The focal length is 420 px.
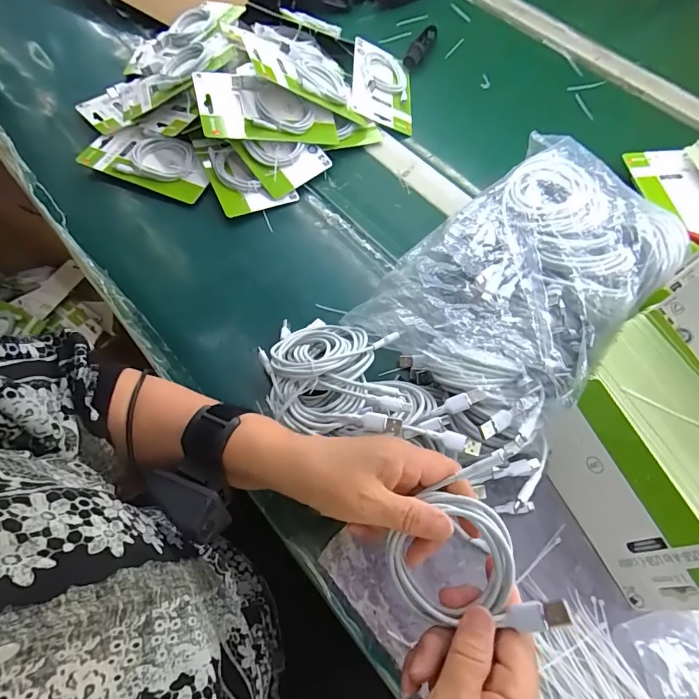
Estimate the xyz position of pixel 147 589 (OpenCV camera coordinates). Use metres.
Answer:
(-0.107, 0.127, 0.223)

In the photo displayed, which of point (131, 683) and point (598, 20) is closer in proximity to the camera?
point (131, 683)

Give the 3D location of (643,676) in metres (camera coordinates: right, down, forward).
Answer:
(0.234, 0.261, 0.336)

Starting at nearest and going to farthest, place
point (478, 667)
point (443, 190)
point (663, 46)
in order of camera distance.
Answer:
1. point (478, 667)
2. point (443, 190)
3. point (663, 46)

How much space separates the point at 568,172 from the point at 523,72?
0.42m

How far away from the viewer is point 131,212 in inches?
22.62

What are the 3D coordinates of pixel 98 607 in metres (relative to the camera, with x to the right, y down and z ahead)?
(-0.118, 0.121, 0.198)

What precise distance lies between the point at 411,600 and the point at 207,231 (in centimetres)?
47.1

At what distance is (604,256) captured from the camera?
38.7cm

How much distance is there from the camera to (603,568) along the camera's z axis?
0.38m

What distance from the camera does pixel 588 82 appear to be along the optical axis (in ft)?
2.29

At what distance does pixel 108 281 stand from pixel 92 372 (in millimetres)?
224

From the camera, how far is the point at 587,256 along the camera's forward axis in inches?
15.28

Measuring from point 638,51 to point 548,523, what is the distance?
122.9cm

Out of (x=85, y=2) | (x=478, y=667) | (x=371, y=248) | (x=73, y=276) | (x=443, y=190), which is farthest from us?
(x=73, y=276)

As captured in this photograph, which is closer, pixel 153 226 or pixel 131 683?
pixel 131 683

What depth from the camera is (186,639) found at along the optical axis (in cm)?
23.3

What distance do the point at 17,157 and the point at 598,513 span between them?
82.2 cm

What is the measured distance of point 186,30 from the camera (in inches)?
25.28

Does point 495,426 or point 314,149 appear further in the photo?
point 314,149

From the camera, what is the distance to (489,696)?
0.23 meters

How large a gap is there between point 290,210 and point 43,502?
44.3 centimetres

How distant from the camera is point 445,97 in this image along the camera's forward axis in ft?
2.35
